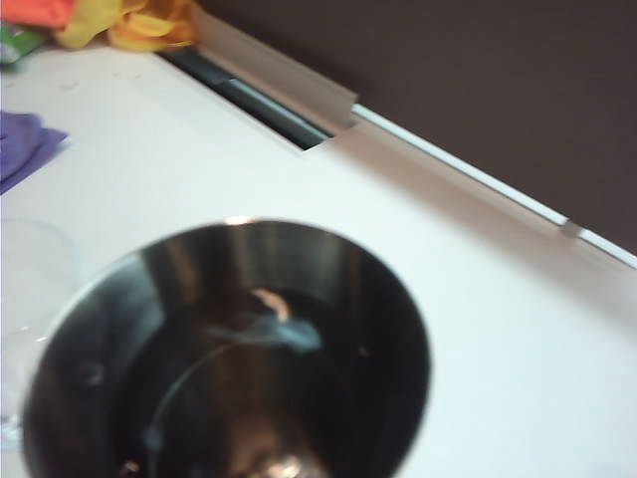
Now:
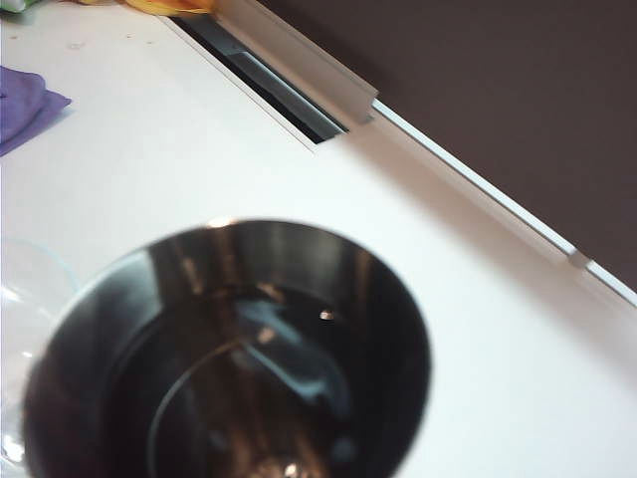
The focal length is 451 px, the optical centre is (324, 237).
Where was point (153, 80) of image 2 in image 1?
[144, 109]
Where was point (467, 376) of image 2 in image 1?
[471, 348]
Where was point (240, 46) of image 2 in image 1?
[225, 74]
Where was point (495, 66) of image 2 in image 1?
[462, 54]
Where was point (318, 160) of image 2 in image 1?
[307, 165]
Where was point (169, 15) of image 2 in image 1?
[154, 51]
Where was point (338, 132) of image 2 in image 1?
[324, 139]
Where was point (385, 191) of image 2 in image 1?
[374, 187]
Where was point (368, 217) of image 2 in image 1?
[360, 211]
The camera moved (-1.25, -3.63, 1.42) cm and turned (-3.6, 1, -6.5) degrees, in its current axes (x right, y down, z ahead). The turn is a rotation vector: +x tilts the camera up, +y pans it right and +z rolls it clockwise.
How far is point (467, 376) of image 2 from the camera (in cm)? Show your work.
Same point in image 1: (471, 348)
Lens distortion: small
Corrected for the turn = (471, 348) rotated by (3.6, -1, 6.5) degrees = (449, 333)
Disparity in y = 333 - 376 = -43 px
Pixels from centre = 333 - 237 = 96 px
Depth = (focal length · move down - pixels from centre · move ahead) / disparity = (451 · (-3.63) - 96 · 1.42) / (-43) = (-1637.13 - 136.32) / (-43) = -1773.45 / (-43) = 41.2 cm
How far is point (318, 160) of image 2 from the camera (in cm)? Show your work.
Same point in image 1: (307, 165)
Lens distortion: small
Corrected for the turn = (307, 165) rotated by (3.6, -1, 6.5) degrees = (309, 134)
Disparity in y = 134 - 160 = -26 px
Pixels from centre = 134 - 237 = -103 px
Depth = (focal length · move down - pixels from centre · move ahead) / disparity = (451 · (-3.63) - (-103) · 1.42) / (-26) = (-1637.13 - (-146.26)) / (-26) = -1490.87 / (-26) = 57.3 cm
